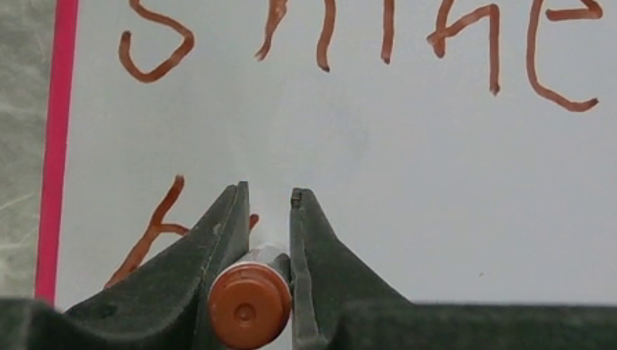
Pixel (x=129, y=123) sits 0.18 meters from the camera.
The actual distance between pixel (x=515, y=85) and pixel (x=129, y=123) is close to 0.13 meters.
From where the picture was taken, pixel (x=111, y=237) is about 0.19 meters away.
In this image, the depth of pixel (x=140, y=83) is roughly 0.18 meters.
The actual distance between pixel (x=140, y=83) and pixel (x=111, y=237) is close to 0.05 meters.
